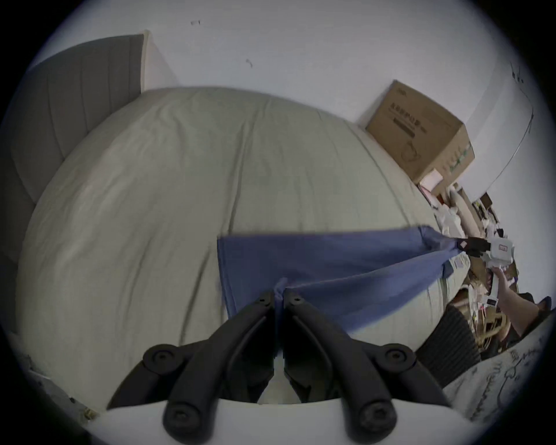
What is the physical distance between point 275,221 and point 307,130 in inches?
17.30

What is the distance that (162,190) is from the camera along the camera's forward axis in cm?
21.8

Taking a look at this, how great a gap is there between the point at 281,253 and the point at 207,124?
1.286 feet

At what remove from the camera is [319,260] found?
22.5 cm

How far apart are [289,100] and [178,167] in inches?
31.64

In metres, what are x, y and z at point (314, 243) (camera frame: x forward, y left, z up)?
(0.243, -0.054, -0.030)

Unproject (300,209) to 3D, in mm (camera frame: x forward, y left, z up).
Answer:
(282, -39, 25)

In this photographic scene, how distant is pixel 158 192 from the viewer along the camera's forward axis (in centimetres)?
21.4

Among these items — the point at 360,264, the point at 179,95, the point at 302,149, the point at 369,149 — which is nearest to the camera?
the point at 360,264

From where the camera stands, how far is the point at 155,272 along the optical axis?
0.509 ft

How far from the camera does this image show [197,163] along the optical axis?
0.890 feet

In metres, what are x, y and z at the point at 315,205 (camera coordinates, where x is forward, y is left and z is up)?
(0.299, -0.069, 0.032)

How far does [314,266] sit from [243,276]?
3.76 inches

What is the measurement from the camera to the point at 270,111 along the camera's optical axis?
0.542m

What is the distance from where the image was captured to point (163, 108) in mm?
381

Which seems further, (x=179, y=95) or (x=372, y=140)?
(x=372, y=140)

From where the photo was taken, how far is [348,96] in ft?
2.638

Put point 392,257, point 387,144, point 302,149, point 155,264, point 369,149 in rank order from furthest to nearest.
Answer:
point 387,144, point 369,149, point 302,149, point 392,257, point 155,264

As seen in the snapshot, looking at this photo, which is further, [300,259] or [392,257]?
[392,257]

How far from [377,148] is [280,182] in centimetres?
80.6

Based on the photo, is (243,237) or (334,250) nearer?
(243,237)

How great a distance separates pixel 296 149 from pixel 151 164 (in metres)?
0.343

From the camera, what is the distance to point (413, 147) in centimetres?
67.5
